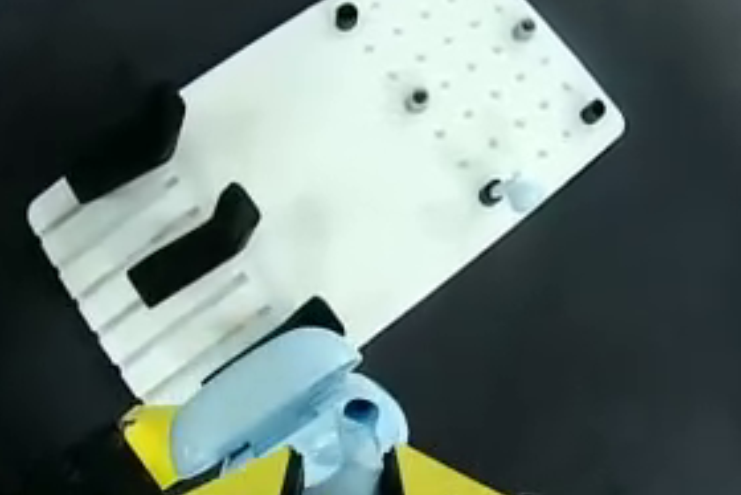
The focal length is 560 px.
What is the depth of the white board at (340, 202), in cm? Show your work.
Real size: about 15.8 cm
Opposite edges: (233, 56), (415, 304)
Size in pixels = sqrt((415 - 233)^2 + (304 - 56)^2) = 308 px
Depth = focal length * real size / size in pixels = 560 * 15.8 / 308 = 28.7 cm
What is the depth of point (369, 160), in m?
0.275
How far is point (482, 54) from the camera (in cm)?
28.9
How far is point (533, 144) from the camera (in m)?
0.284
